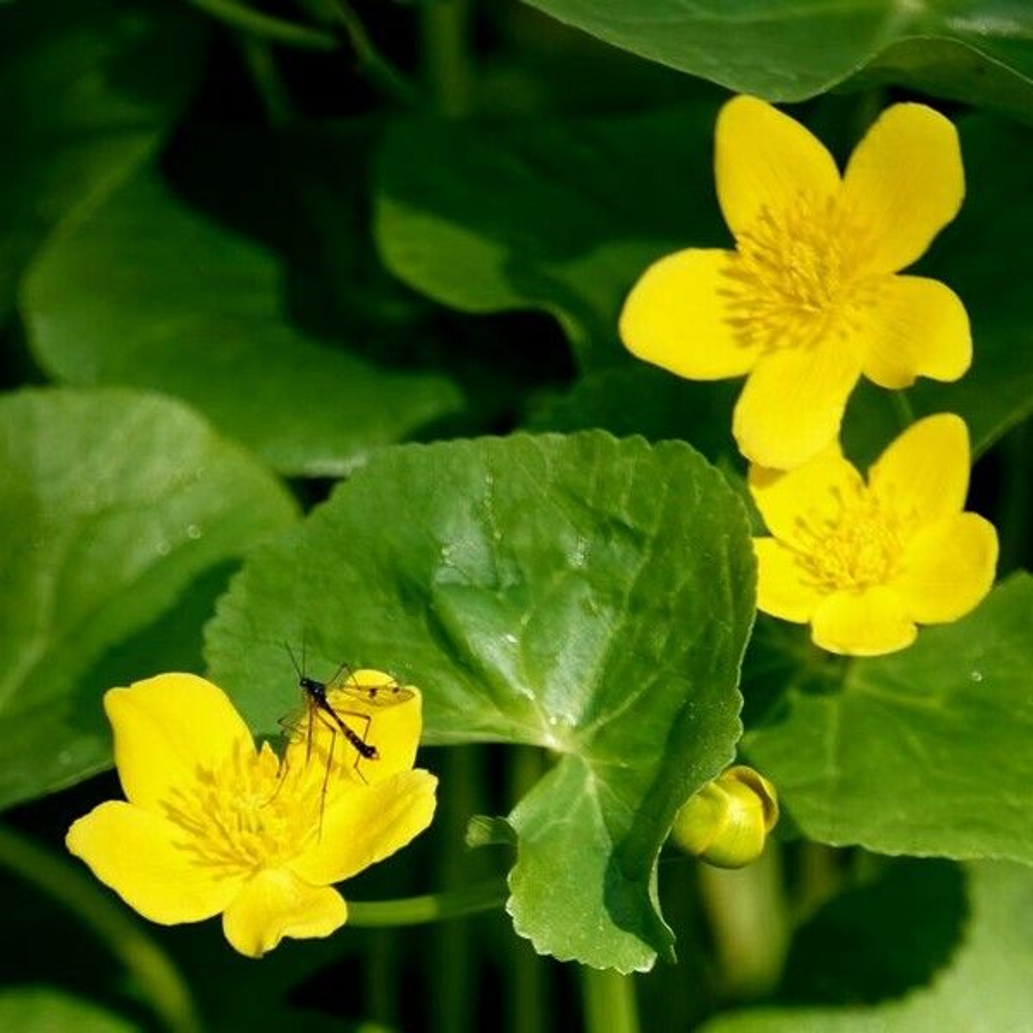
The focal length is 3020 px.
Operator: what is distance of the flower center at (247, 811) to the camera
In inches, please.
Robot: 12.1 inches
Operator: What's the distance from my viewpoint to the yellow flower at (810, 276)? In inches, please.
Robot: 12.9 inches
Operator: Please compute the straight-line distance between the flower petal at (150, 865) and the flower center at (247, 811). In inches, please.
Robot: 0.4 inches
Operator: Which lies at the greater depth: the crane fly at (327, 722) or the point at (86, 143)?
Robot: The point at (86, 143)
